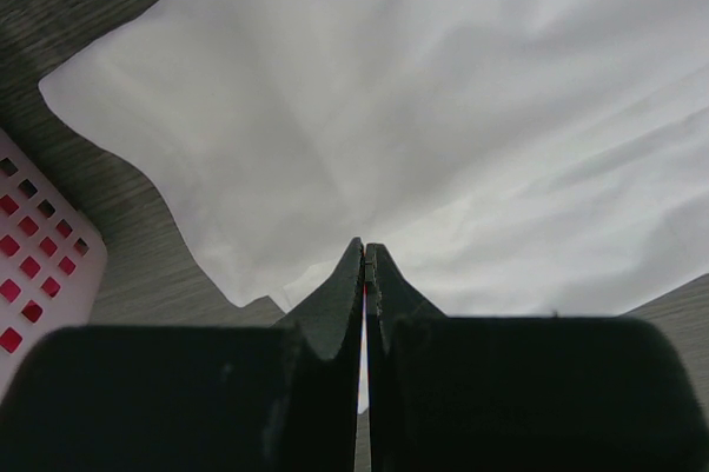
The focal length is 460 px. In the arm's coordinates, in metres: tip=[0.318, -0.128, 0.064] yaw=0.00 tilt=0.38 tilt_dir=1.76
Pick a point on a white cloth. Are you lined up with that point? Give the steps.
White cloth: at (503, 94)
Where the gripper would land: (377, 177)
Error right in the picture ≈ 0.047 m
Error up in the picture ≈ 0.037 m
Picture right, in the arm's axes = (cos(yaw), sin(yaw)) = (cos(0.00), sin(0.00)) = (1.000, 0.000)
Picture up, in the arm's axes = (-sin(yaw), cos(yaw)) = (0.000, 1.000)
Move = error right × picture right + error up × picture up = 0.047 × (1.000, 0.000) + 0.037 × (0.000, 1.000) = (0.047, 0.037) m
Target = tip + move = (0.318, -0.128) + (0.047, 0.037) = (0.365, -0.091) m
Length of the move = √(0.047² + 0.037²) = 0.060 m
Lined up (within 0.02 m)? 0.060 ≥ 0.02, so no
